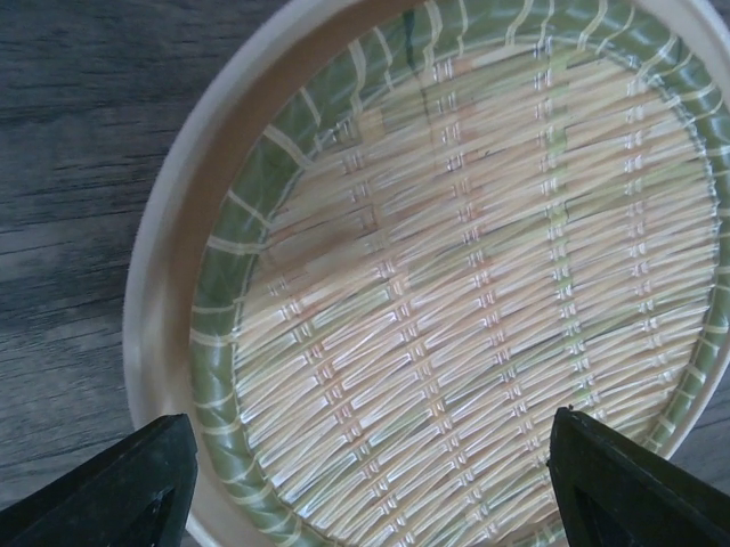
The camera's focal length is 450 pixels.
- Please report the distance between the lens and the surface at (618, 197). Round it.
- Looks like 0.14 m.
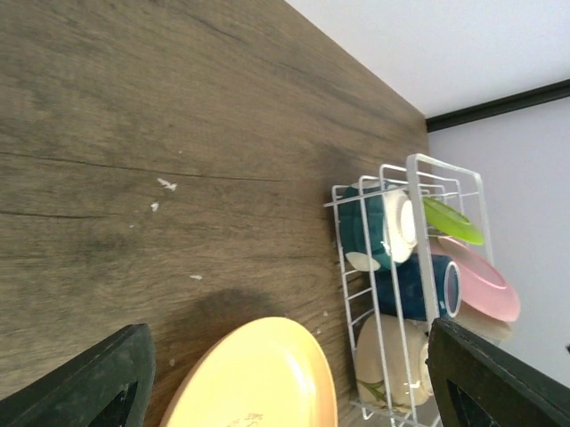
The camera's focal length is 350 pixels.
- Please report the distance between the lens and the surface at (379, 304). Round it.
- Looks like 0.45 m.
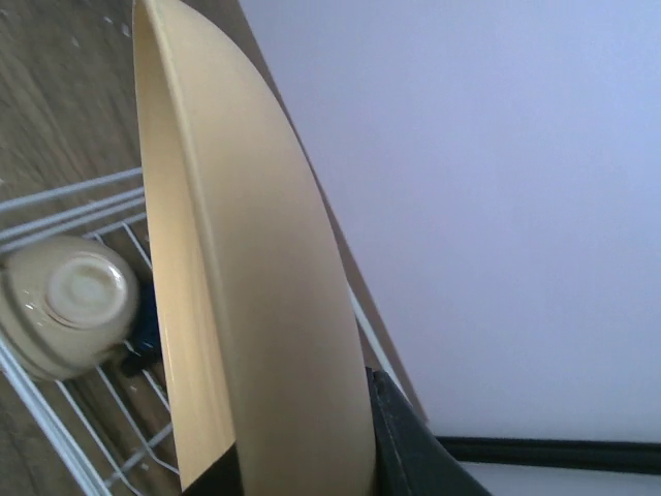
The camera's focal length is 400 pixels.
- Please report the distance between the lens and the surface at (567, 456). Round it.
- Looks like 0.58 m.
